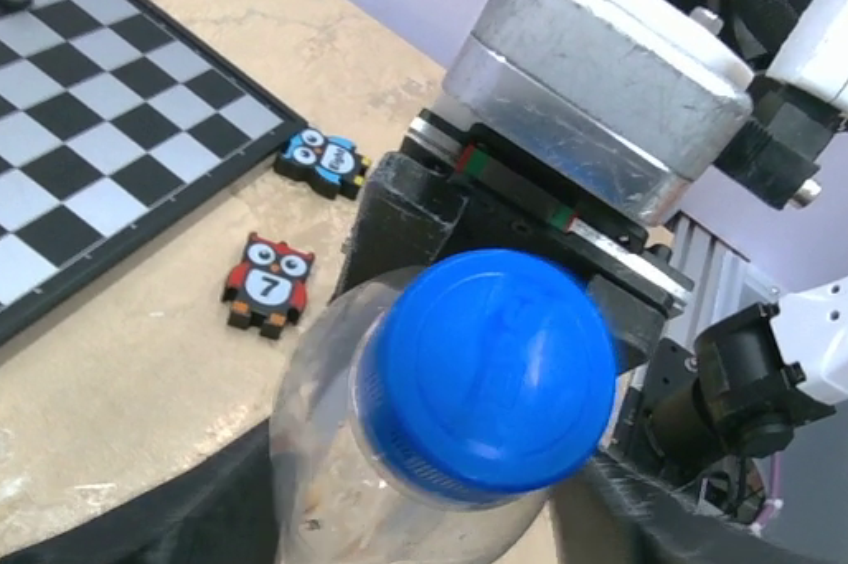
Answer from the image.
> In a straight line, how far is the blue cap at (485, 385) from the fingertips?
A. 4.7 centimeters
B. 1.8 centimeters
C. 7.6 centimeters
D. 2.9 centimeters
C. 7.6 centimeters
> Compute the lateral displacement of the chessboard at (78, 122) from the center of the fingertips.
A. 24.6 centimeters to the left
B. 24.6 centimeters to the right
A. 24.6 centimeters to the left
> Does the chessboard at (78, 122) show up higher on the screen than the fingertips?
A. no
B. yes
B. yes
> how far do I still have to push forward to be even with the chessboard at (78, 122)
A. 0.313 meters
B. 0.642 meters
A. 0.313 meters
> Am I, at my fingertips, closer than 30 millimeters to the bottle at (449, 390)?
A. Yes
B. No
B. No
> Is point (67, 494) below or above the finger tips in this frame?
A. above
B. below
B. below
